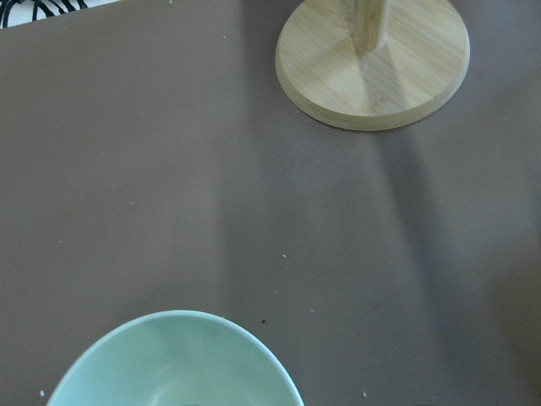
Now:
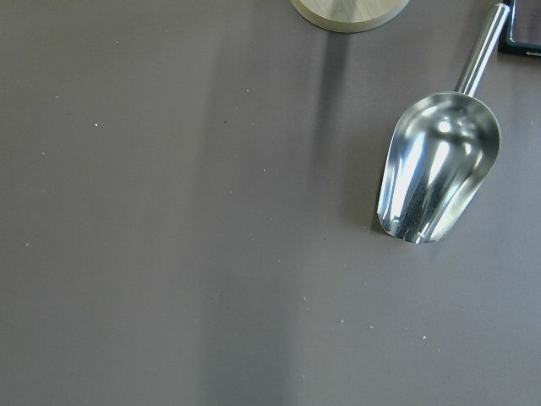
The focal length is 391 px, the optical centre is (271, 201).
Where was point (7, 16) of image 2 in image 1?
out of view
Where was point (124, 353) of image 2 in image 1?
out of view
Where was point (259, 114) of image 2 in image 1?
[318, 290]
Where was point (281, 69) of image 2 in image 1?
[325, 207]
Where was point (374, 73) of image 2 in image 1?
[472, 169]
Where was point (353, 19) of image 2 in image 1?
[407, 105]
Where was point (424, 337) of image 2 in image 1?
out of view
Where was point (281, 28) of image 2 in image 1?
[302, 149]
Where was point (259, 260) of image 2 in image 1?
out of view
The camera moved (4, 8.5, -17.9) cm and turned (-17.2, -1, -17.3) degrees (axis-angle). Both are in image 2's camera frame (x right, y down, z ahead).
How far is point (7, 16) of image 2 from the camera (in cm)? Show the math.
Match in image 1: out of view, so can't triangulate
Estimated depth ≈ 48.0 cm
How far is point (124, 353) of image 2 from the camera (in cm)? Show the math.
Match in image 1: out of view, so can't triangulate
Estimated depth ≈ 40.9 cm
